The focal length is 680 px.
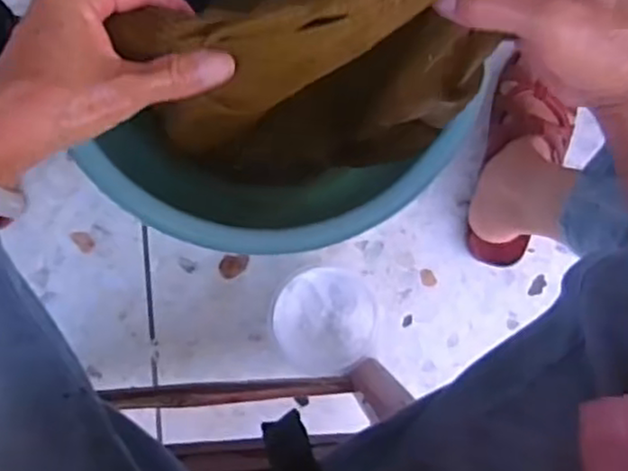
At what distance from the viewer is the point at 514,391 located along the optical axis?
16.60 inches

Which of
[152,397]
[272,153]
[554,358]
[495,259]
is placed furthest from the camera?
[495,259]

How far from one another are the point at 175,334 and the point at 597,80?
56.7cm

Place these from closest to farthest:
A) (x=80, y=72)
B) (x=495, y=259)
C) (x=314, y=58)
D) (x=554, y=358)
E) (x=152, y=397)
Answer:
(x=80, y=72) < (x=314, y=58) < (x=554, y=358) < (x=152, y=397) < (x=495, y=259)

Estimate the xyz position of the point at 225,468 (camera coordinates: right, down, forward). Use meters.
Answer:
(-0.071, 0.185, 0.557)

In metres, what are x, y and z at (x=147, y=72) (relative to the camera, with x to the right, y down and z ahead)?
(-0.081, -0.079, 0.324)

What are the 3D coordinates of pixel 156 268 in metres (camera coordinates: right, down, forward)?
(-0.176, 0.037, 0.759)

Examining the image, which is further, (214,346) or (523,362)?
(214,346)

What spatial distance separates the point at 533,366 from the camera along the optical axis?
42.4 centimetres

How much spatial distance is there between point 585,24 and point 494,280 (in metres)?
0.525

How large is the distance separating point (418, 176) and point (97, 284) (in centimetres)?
42.9

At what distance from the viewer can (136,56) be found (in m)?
0.334

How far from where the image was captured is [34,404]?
1.266ft

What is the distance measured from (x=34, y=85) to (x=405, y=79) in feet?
0.649

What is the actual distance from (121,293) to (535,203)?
44.8cm

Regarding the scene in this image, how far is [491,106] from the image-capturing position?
77.6 centimetres

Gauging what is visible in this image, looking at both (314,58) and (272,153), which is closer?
(314,58)

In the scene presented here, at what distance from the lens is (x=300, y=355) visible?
2.488ft

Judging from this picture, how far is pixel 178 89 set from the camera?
332 millimetres

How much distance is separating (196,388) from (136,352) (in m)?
0.104

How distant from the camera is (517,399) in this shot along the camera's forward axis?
16.44 inches

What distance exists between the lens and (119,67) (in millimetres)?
317

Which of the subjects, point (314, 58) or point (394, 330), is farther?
point (394, 330)
